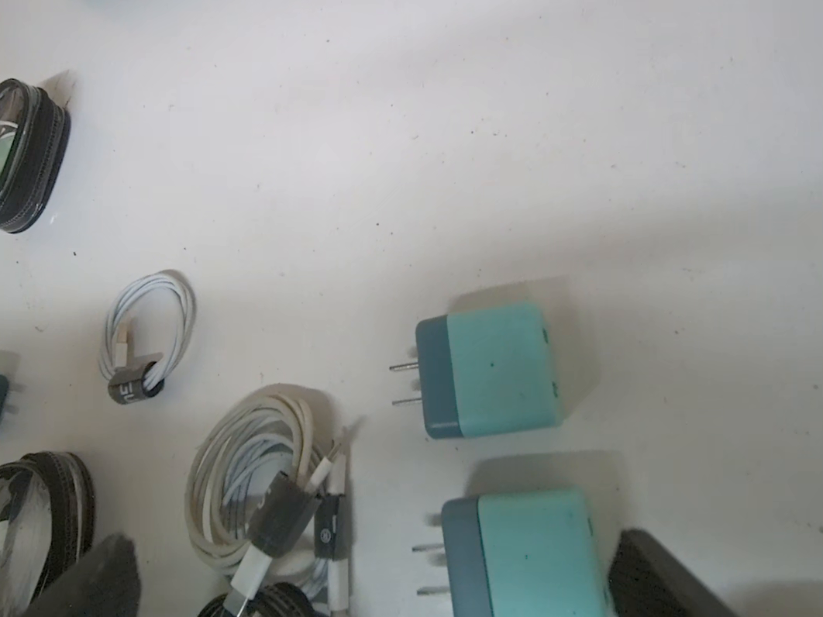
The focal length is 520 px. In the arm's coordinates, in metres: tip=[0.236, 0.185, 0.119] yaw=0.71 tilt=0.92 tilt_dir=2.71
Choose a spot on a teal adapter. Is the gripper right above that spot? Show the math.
Teal adapter: pixel (523, 571)
Going straight down, the gripper lands at: (495, 526)
Error right in the image ≈ 0.007 m
Error up in the image ≈ -0.012 m
Image right, in the arm's axes = (cos(yaw), sin(yaw)) = (cos(0.71), sin(0.71)) = (0.758, 0.652)
Image up, in the arm's axes = (-sin(yaw), cos(yaw)) = (-0.652, 0.758)
Move = error right * image right + error up * image up = 0.007 * (0.758, 0.652) + (-0.012) * (-0.652, 0.758) = (0.013, -0.005) m
Goal = tip + move = (0.236, 0.185) + (0.013, -0.005) = (0.249, 0.180) m
Length of the move = sqrt(0.013^2 + (-0.005)^2) = 0.014 m
Lined up (within 0.02 m)? 0.014 < 0.02, so yes
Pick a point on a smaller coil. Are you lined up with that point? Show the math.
Smaller coil: pixel (147, 331)
Going straight down, the gripper lands at: (495, 526)
Error right in the image ≈ -0.207 m
Error up in the image ≈ 0.086 m
Image right, in the arm's axes = (cos(yaw), sin(yaw)) = (cos(0.71), sin(0.71)) = (0.758, 0.652)
Image up, in the arm's axes = (-sin(yaw), cos(yaw)) = (-0.652, 0.758)
Move = error right * image right + error up * image up = -0.207 * (0.758, 0.652) + 0.086 * (-0.652, 0.758) = (-0.213, -0.070) m
Goal = tip + move = (0.236, 0.185) + (-0.213, -0.070) = (0.023, 0.115) m
Length of the move = sqrt((-0.213)^2 + (-0.070)^2) = 0.224 m
Lined up (within 0.02 m)? 0.224 >= 0.02, so no
